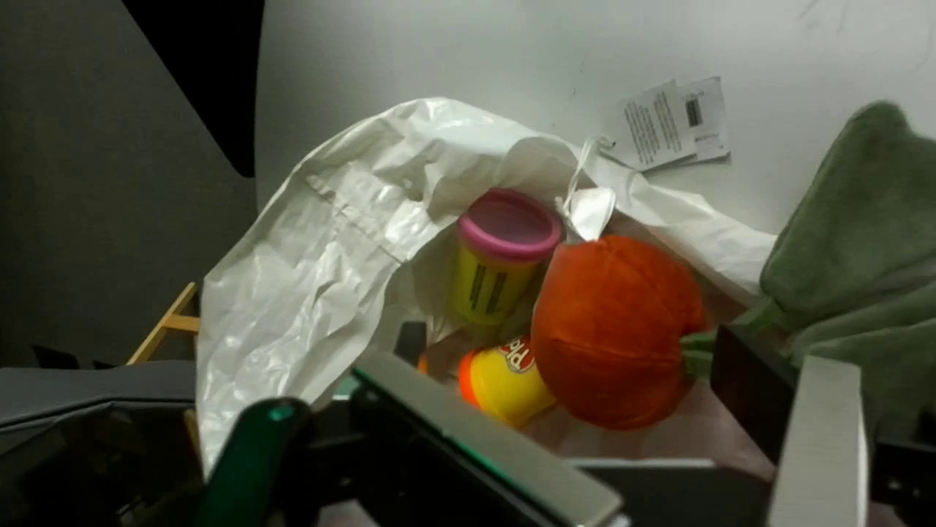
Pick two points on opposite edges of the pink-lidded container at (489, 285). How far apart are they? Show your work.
Actual span: about 4.3 cm
Edges: (457, 236), (530, 283)
Span in the image = sqrt((530 - 457)^2 + (283 - 236)^2) = 87 px
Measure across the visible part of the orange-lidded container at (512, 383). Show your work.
Actual span: about 4.2 cm
Edges: (487, 349), (521, 426)
Span in the image = sqrt((521 - 487)^2 + (426 - 349)^2) = 84 px
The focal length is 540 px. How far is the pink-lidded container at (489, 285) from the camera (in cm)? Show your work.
Depth = focal length * actual span / span in the image = 540 * 4.3 / 87 = 26.7 cm
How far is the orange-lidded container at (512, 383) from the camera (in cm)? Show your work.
Depth = focal length * actual span / span in the image = 540 * 4.2 / 84 = 27.0 cm
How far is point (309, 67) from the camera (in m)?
0.320
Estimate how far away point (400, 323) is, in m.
0.272
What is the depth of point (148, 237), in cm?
242.5
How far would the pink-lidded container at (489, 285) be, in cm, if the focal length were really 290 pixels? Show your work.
Depth = focal length * actual span / span in the image = 290 * 4.3 / 87 = 14.3 cm
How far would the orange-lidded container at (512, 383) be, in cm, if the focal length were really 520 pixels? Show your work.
Depth = focal length * actual span / span in the image = 520 * 4.2 / 84 = 26.0 cm
